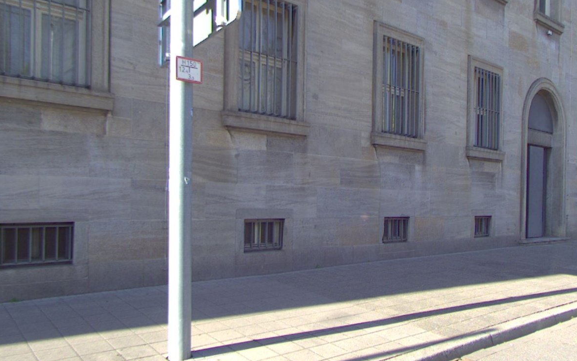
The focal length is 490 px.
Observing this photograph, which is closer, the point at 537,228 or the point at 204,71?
the point at 204,71

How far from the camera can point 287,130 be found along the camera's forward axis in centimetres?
837

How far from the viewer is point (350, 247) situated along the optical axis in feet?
30.6

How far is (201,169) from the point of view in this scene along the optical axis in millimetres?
7532

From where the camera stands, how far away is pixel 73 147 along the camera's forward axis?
21.3ft

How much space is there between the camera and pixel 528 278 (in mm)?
8294

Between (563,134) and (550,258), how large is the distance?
240 inches

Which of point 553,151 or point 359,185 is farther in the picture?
point 553,151

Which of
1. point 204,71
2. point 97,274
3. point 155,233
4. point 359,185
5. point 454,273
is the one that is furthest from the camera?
point 359,185

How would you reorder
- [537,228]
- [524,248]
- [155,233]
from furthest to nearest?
1. [537,228]
2. [524,248]
3. [155,233]

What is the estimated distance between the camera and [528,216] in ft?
44.3

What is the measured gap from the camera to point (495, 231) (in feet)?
40.7

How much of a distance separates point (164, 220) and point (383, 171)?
4698 millimetres

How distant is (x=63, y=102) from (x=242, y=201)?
2.88 m

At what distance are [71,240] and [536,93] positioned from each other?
13.0m

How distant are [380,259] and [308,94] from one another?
3455 millimetres

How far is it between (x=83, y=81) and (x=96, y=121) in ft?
1.99

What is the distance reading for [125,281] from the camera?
22.3 ft

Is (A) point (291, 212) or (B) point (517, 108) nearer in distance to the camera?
(A) point (291, 212)

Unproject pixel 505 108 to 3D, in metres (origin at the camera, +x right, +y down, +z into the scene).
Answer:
(5.80, -1.83, 12.72)

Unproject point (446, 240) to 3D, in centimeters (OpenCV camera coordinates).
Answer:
(368, 134, 1109)

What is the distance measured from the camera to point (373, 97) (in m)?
9.78

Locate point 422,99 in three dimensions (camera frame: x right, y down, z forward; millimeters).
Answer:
(2968, -1724, 10657)
